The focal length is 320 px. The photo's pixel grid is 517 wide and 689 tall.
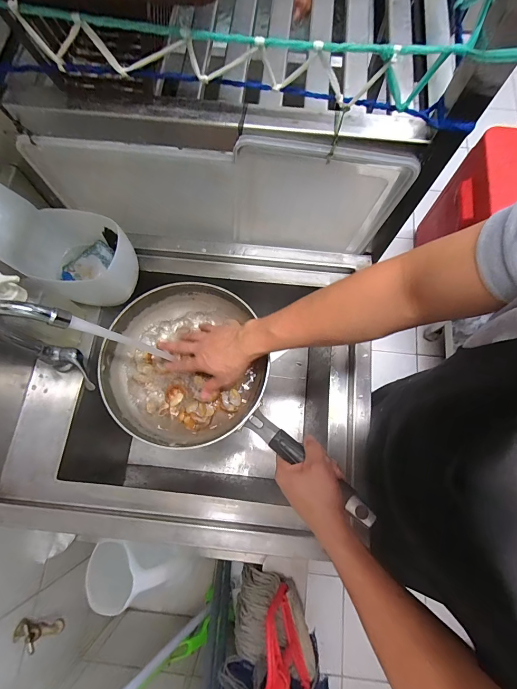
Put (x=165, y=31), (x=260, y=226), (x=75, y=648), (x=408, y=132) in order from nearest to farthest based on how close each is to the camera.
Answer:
1. (x=165, y=31)
2. (x=408, y=132)
3. (x=260, y=226)
4. (x=75, y=648)

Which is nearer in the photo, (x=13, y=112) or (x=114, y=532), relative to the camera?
(x=13, y=112)

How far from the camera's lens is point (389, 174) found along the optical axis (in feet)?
1.443

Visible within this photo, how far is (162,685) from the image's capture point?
0.859 m

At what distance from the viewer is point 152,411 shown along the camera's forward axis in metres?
0.553

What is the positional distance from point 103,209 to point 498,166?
1.328 m

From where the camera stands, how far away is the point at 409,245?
164.1cm

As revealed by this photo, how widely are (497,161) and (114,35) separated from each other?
1.325 metres

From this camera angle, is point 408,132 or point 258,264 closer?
point 408,132

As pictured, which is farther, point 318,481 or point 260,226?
point 260,226

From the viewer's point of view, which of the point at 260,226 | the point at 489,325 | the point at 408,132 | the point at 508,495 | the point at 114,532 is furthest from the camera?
the point at 260,226

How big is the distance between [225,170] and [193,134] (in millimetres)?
69

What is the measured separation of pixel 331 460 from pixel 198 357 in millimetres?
248

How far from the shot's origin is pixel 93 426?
784 mm

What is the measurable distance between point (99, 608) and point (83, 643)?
0.666 meters

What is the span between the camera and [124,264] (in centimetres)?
59.6

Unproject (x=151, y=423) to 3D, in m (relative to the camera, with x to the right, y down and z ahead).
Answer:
(-0.185, 0.136, 0.544)

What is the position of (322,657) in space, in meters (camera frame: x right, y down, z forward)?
(0.235, 1.146, 1.156)

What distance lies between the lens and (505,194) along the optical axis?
116.7cm

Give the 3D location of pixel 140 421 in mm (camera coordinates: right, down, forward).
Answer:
(-201, 131, 536)

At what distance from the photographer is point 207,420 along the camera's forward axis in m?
0.543

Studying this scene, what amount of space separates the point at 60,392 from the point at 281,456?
1.398 feet

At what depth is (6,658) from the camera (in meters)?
0.775
